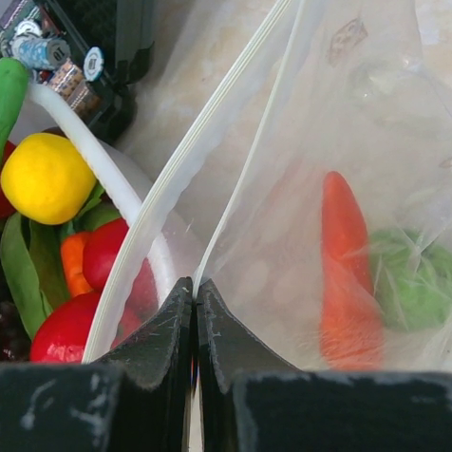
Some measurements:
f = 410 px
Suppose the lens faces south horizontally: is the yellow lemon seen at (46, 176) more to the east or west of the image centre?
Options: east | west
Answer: east
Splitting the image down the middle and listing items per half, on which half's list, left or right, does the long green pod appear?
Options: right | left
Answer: left
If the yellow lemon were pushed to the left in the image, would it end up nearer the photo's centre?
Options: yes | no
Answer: no
